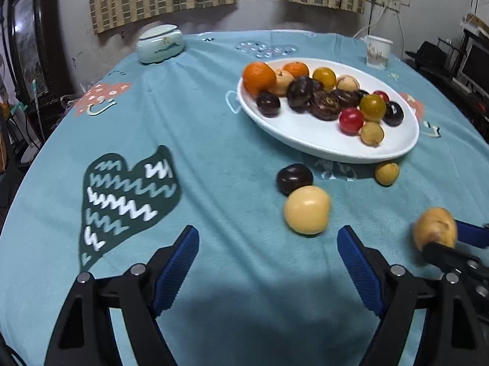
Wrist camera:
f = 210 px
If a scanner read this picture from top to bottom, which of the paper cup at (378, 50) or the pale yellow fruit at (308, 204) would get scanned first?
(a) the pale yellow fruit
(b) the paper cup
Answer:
(b) the paper cup
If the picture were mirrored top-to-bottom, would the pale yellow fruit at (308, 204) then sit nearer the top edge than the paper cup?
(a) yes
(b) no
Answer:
(a) yes
